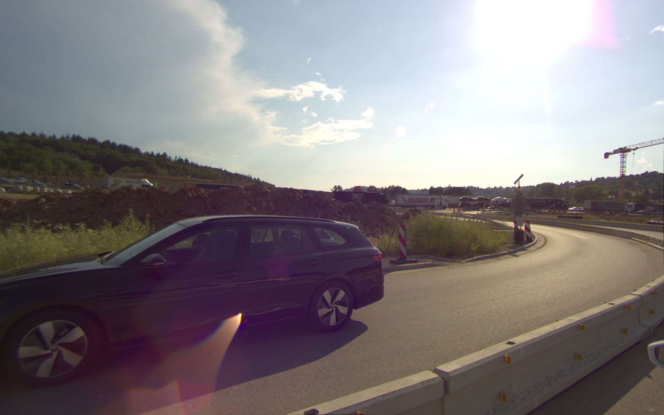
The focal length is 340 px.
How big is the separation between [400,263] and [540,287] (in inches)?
157

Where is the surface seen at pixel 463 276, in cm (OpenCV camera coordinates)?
(311, 153, 823)

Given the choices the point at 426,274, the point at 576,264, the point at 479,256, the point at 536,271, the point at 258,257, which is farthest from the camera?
the point at 479,256

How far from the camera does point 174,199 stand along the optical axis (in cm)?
1693

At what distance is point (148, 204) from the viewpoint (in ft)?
54.4

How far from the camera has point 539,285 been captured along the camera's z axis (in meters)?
7.25

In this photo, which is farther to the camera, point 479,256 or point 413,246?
point 413,246

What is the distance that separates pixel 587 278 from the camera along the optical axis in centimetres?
818

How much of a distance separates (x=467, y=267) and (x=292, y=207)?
434 inches

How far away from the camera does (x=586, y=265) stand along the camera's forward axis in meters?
10.2

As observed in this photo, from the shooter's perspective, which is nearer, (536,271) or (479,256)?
(536,271)

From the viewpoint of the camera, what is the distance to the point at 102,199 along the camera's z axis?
56.3 feet

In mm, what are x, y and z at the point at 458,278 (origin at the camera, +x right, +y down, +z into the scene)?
(2892, 1546, 7943)

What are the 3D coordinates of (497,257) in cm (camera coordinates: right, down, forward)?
(571, 161, 1191)

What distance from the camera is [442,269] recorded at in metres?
9.48

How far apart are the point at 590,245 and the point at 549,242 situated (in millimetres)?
1699

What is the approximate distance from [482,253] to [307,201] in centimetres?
999

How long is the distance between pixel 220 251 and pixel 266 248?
0.80m

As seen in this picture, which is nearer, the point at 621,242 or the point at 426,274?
the point at 426,274

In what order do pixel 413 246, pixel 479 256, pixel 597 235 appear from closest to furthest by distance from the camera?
pixel 479 256, pixel 413 246, pixel 597 235

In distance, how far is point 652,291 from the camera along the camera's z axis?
4833 mm

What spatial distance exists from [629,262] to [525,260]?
313 centimetres

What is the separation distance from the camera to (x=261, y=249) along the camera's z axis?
4532mm
